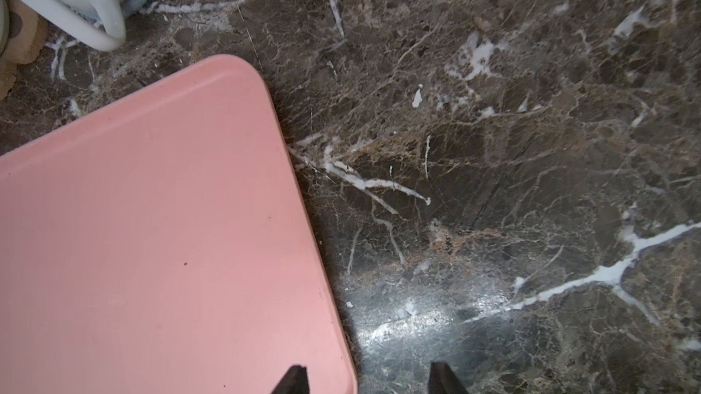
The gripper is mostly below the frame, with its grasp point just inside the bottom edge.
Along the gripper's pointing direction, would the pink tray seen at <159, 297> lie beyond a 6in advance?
No
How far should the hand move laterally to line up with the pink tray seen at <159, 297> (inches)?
Left: 6.8in
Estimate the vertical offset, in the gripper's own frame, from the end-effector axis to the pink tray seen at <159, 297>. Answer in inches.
Down: 2.5in
